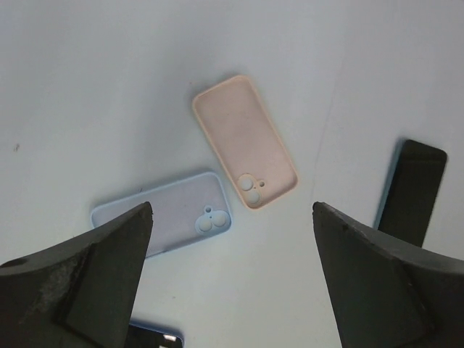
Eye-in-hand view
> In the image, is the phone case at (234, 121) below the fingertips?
No.
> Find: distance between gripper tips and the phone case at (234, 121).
My estimate: 0.206 metres.
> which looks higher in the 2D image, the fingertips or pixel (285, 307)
The fingertips are higher in the 2D image.
